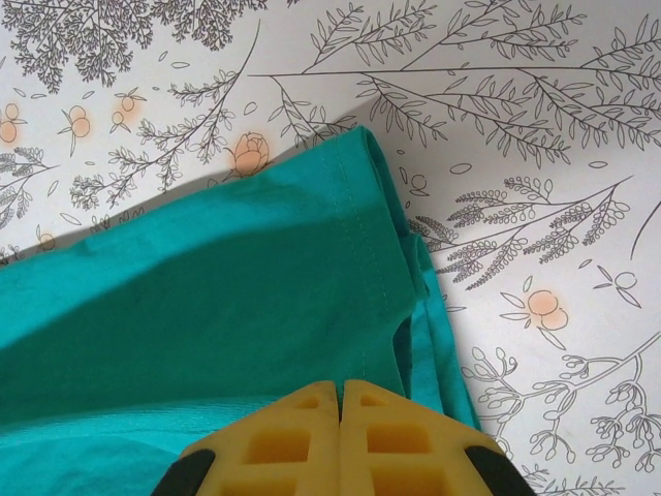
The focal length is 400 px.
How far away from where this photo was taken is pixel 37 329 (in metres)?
0.22

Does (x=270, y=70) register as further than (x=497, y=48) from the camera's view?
Yes

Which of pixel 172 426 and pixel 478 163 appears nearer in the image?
pixel 478 163

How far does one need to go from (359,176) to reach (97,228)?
14.0 centimetres

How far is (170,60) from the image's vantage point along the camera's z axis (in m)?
0.18

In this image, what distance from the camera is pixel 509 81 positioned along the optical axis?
146 mm

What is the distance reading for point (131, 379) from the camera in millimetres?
203

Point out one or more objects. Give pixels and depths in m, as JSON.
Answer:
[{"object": "teal cloth", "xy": [207, 311], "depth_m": 0.188}]

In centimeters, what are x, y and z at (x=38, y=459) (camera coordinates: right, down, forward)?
(-17.3, 12.4, 23.4)

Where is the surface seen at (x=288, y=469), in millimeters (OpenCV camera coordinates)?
(-7, 32, 58)

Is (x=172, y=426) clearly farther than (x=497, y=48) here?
Yes

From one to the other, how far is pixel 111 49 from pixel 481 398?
0.23m

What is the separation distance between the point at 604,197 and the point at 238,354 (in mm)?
162

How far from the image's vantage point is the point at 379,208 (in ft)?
0.52

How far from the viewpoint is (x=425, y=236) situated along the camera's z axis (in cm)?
16.3

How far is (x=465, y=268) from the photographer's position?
0.528ft

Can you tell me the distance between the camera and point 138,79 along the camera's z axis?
184 mm

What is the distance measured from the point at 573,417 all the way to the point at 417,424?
0.13 meters
